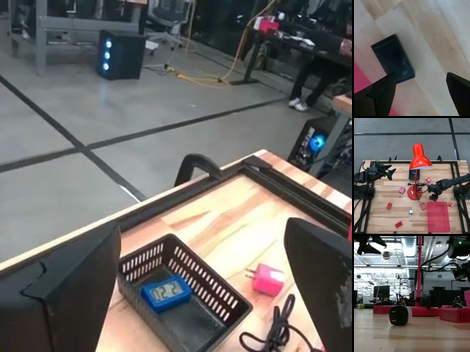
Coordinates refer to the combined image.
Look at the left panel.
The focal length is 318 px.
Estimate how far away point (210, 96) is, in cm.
419.5
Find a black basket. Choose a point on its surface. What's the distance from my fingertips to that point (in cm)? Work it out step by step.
Where the fingertips would meet: pixel (207, 234), depth ≈ 11.0 cm
Black basket: pixel (200, 325), depth ≈ 41.2 cm
Forward = object depth − fingertip depth = 41.2 − 11.0 = 30.2 cm
Right of the fingertips ≈ 2.0 cm
Down from the fingertips ≈ 17.2 cm
Straight-line distance = √(forward² + right² + down²) = √(30.2² + 2.0² + 17.2²) = 34.8 cm
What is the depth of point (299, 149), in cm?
262.3
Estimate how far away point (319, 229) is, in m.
0.095
